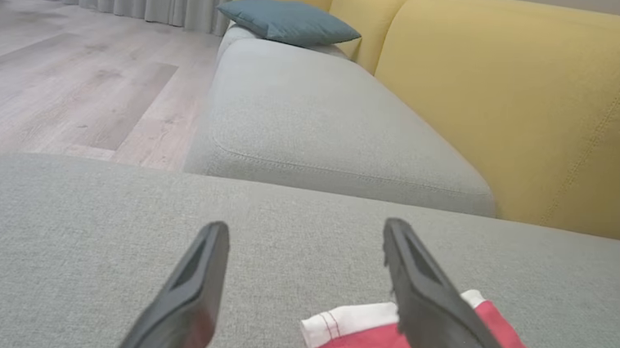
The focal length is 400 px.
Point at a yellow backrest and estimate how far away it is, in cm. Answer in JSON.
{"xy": [585, 101], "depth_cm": 63.6}
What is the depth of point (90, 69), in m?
1.86
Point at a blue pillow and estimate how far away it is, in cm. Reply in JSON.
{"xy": [287, 22], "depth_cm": 161.1}
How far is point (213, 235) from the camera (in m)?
0.10
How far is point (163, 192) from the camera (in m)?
0.40
